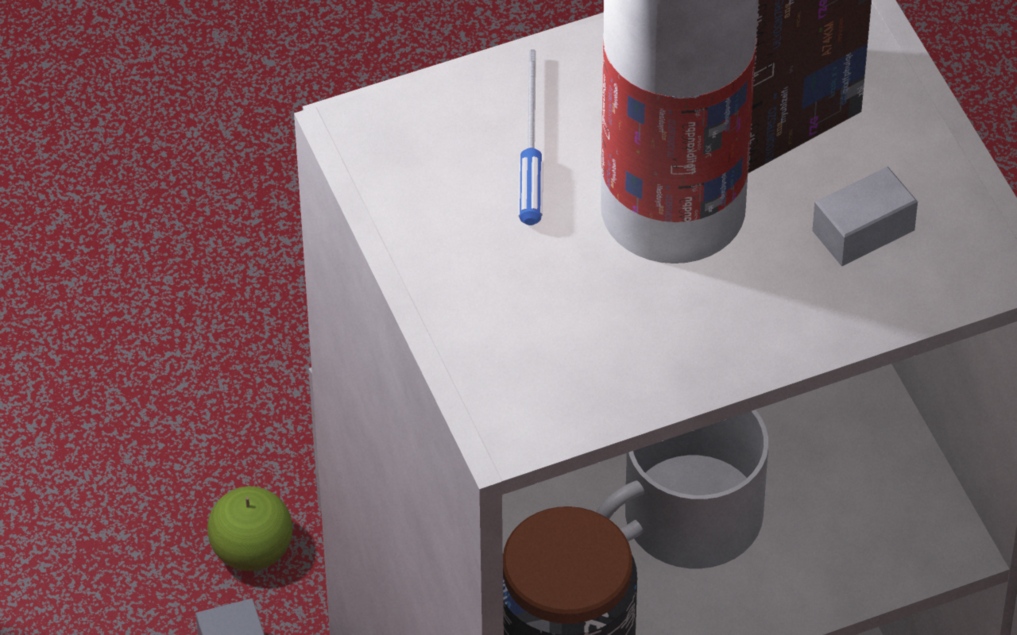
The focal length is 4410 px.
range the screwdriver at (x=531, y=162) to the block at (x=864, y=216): 0.21 metres
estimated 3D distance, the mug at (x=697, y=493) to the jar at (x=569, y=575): 0.18 metres
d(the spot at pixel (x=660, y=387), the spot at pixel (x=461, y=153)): 0.21 metres
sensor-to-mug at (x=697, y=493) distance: 2.89 metres
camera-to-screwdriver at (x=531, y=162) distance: 2.67 metres
